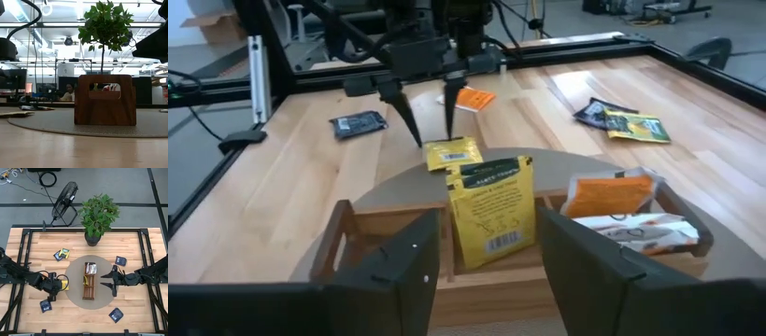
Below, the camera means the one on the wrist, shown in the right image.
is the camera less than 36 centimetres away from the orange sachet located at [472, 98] No
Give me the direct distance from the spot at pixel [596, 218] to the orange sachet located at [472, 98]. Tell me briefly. About 34.1 centimetres apart.
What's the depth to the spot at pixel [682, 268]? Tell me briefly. The spot at pixel [682, 268] sits about 18.2 centimetres away.
